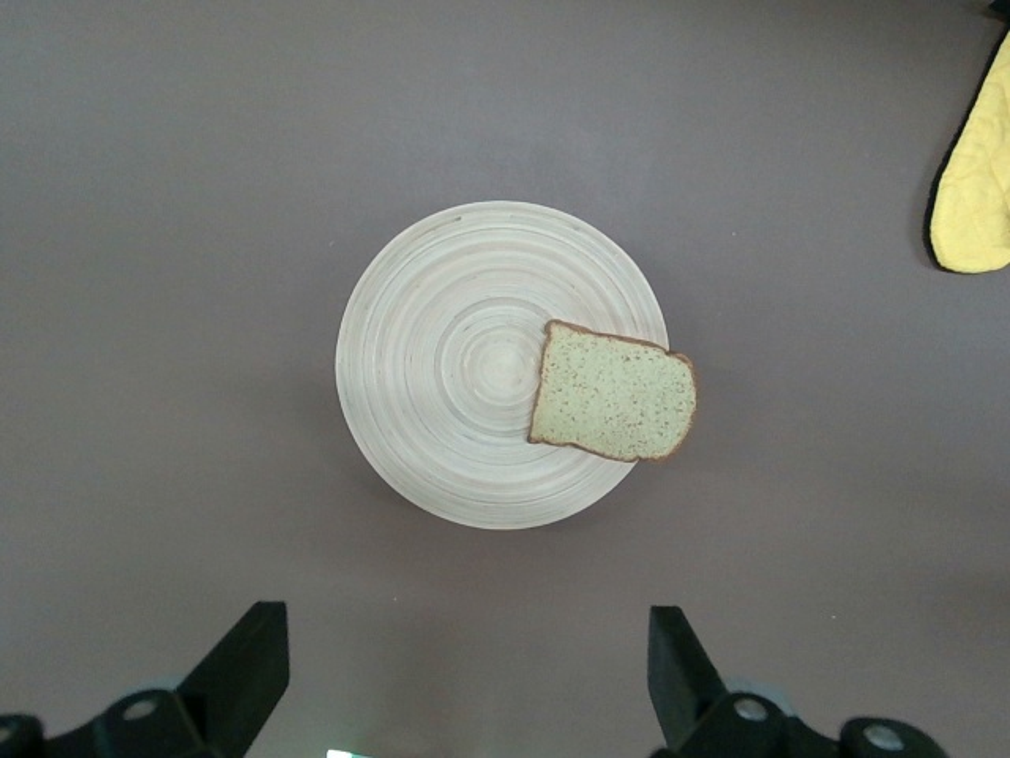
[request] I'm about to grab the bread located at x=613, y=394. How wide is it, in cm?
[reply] 13.7 centimetres or so.
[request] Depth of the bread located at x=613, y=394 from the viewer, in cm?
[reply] Somewhere near 54.4 centimetres.
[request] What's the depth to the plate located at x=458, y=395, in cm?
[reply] Its depth is about 58.2 centimetres.
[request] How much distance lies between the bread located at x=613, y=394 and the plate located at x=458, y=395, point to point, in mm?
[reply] My estimate is 145 millimetres.
